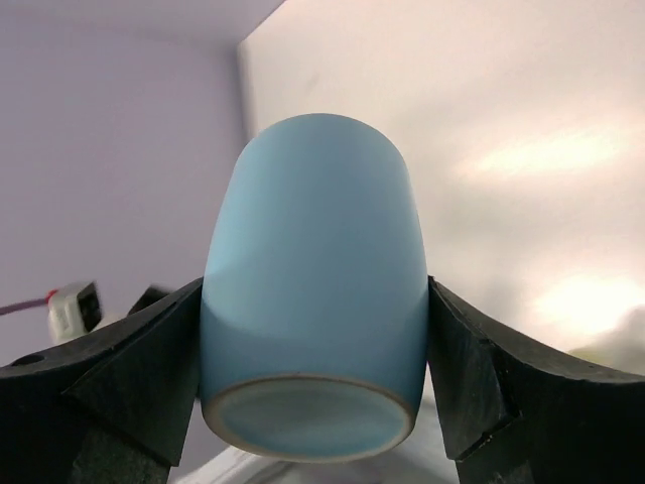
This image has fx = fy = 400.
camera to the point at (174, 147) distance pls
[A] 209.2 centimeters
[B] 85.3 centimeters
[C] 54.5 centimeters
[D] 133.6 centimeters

[B]

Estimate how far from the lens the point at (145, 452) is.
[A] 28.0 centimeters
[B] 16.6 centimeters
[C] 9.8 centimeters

[C]

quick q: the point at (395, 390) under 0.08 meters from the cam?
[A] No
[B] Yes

[A]

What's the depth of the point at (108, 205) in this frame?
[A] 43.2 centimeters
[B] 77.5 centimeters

[B]

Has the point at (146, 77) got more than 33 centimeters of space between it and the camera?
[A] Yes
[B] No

[A]

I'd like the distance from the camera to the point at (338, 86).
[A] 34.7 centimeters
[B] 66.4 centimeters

[B]

